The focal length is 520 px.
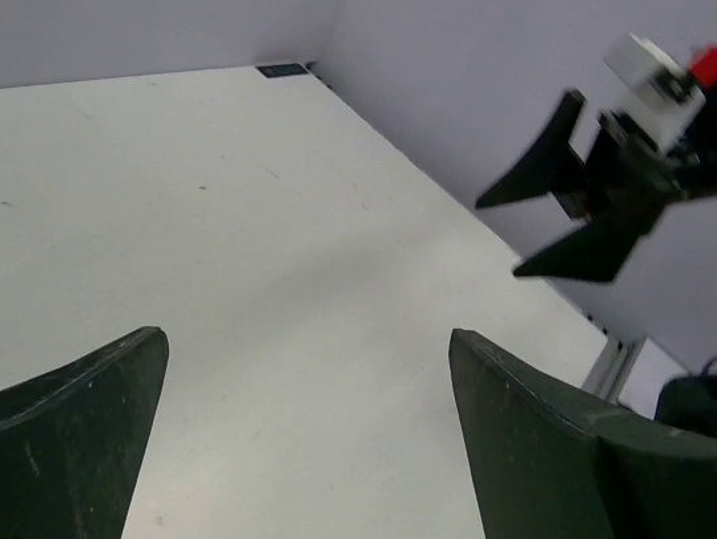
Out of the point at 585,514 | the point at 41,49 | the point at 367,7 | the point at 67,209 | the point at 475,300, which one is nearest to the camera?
the point at 585,514

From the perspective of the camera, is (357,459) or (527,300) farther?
(527,300)

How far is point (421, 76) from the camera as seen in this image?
89.8cm

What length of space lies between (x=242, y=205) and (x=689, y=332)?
68.1cm

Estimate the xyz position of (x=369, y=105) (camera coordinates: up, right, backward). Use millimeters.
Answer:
(302, 18, -975)

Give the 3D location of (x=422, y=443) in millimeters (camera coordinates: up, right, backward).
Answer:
(-171, 62, -513)

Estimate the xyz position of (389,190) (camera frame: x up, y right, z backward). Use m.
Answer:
(0.117, 0.045, -0.793)

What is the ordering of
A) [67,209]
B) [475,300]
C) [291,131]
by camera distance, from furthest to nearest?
1. [291,131]
2. [475,300]
3. [67,209]

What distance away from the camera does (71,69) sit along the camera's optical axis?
0.616 metres

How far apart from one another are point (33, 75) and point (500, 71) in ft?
2.125

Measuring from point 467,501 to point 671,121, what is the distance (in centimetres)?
36.0

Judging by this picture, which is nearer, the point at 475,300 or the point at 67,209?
the point at 67,209

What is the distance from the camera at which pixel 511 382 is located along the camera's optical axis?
0.103 m

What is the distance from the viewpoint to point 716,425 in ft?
1.620

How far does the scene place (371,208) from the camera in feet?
2.435

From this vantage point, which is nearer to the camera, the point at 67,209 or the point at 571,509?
the point at 571,509

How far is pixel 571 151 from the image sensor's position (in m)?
0.460

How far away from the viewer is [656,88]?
36.4 centimetres

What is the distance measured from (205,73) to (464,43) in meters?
0.407

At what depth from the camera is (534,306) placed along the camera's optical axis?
0.764 metres

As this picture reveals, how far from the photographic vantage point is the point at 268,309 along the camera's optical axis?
536mm

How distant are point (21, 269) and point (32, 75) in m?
0.283

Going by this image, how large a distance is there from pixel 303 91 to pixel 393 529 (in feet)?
2.276
